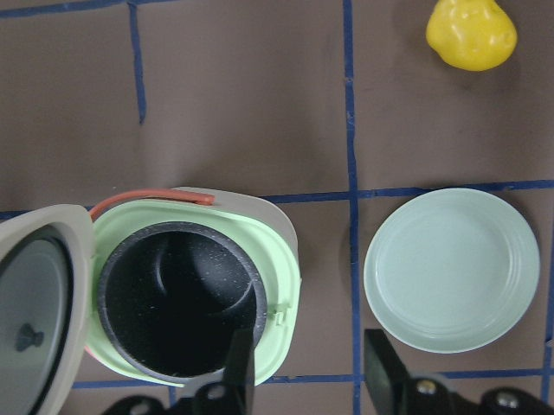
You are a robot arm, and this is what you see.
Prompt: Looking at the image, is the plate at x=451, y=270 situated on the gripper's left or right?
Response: right

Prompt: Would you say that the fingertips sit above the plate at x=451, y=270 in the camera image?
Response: no

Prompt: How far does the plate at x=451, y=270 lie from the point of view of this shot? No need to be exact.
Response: 476 mm

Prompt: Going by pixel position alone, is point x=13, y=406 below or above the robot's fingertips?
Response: below

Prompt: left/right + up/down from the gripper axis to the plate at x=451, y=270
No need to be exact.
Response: right: 192 mm; down: 46 mm

